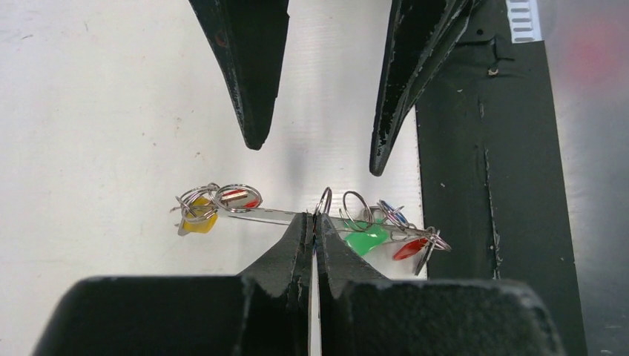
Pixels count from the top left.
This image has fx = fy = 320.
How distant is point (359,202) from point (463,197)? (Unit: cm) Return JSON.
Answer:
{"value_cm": 9.6}
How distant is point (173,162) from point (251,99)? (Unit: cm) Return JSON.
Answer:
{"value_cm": 21.0}
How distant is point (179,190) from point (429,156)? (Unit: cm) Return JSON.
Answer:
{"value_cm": 24.2}
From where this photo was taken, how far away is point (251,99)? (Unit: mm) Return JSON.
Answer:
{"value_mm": 143}
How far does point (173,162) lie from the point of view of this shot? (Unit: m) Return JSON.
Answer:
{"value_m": 0.318}
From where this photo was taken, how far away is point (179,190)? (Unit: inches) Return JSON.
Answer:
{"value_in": 12.4}
